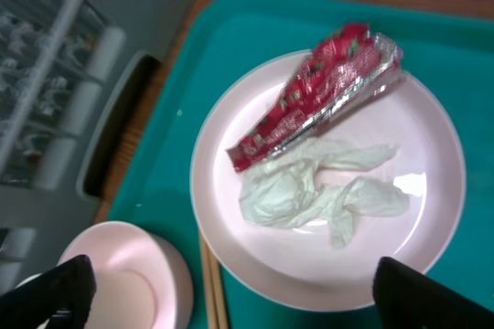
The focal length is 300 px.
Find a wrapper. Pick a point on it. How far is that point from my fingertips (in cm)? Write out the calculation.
Where the fingertips would meet: at (231, 272), depth ≈ 9.5 cm
Wrapper: at (349, 69), depth ≈ 19.3 cm
Forward = object depth − fingertip depth = 19.3 − 9.5 = 9.8 cm
Right of the fingertips ≈ 7.7 cm
Down from the fingertips ≈ -9.6 cm
Total distance = √(forward² + right² + down²) = √(9.8² + 7.7² + (-9.6)²) = 15.7 cm
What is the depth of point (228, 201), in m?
0.24
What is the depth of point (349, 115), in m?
0.22
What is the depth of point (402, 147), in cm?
20.5
